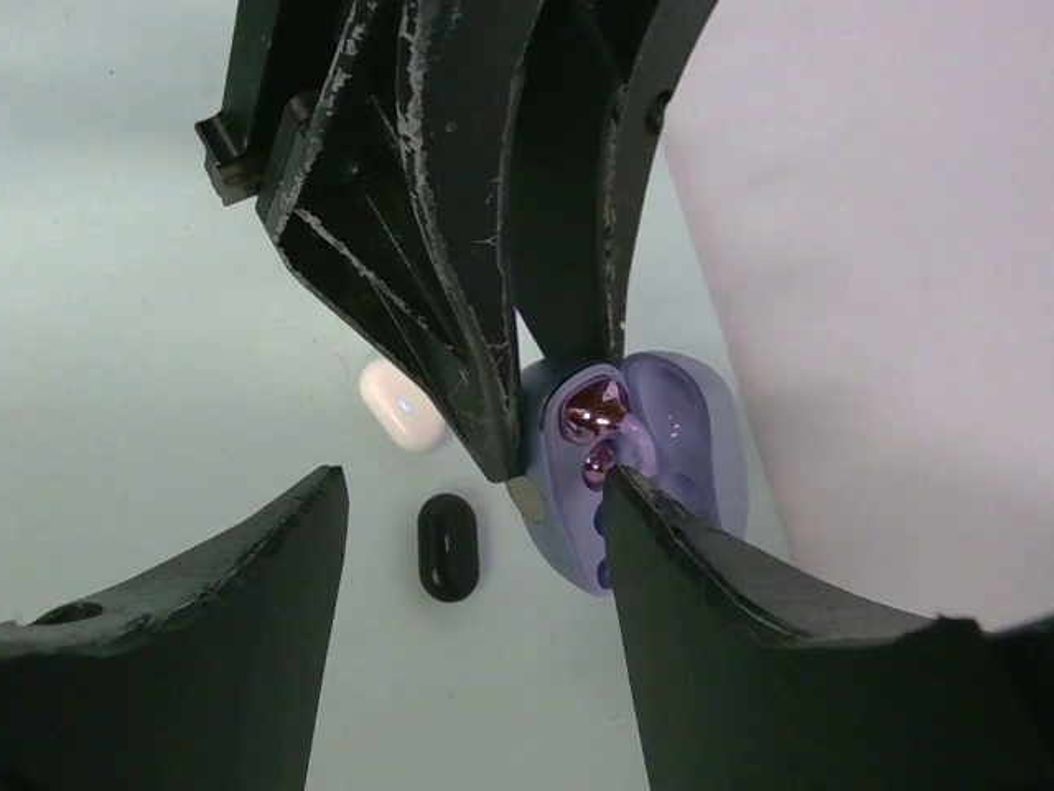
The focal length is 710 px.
Prompt: I need to know whether the black oval case at pixel (445, 546) is narrow enough for fingers that open to 2 inches. Is it? Reply YES or NO.
Response: YES

Prompt: From the black oval case at pixel (445, 546) to the white case at pixel (399, 404): what is the 3D move in camera-relative left/right, up/down and forward/back? Use inches. Use signs: + is right and down and forward.
Response: -1.2, -3.4, +0.8

